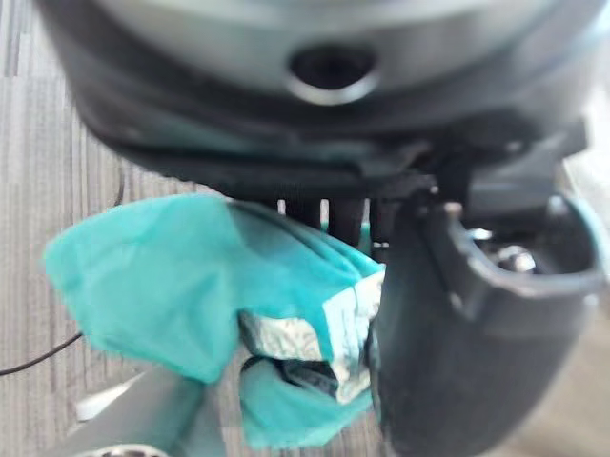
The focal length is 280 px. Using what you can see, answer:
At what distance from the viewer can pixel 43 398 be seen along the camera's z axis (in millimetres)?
503

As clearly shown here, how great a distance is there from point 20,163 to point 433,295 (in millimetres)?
774

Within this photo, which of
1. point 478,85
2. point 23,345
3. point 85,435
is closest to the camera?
point 478,85

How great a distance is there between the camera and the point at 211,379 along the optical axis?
88mm

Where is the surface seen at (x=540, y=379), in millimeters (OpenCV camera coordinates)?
(37, 23, 47)

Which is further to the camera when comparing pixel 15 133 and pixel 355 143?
pixel 15 133

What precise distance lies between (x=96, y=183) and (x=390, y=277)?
0.69 meters

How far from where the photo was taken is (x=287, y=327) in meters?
0.08

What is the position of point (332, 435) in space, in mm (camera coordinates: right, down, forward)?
(5, 71, 104)

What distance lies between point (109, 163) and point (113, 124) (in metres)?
0.66

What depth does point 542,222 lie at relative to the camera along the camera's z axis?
50mm

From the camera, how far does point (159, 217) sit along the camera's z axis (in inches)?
3.47

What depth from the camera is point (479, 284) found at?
0.04 metres

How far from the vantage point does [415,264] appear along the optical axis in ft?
0.18

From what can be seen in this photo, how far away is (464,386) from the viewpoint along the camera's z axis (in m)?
0.05

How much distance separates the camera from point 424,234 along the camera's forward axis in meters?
0.05

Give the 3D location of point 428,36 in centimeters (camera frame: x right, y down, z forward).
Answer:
(1.6, -3.0, 4.0)

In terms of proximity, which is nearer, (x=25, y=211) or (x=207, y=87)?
(x=207, y=87)

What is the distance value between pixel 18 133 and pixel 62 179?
0.390ft

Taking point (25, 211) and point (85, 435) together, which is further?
point (25, 211)

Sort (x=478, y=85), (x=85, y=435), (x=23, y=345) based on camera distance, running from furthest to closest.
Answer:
(x=23, y=345)
(x=85, y=435)
(x=478, y=85)

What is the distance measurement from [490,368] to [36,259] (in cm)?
73.2

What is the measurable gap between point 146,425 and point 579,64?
0.12m
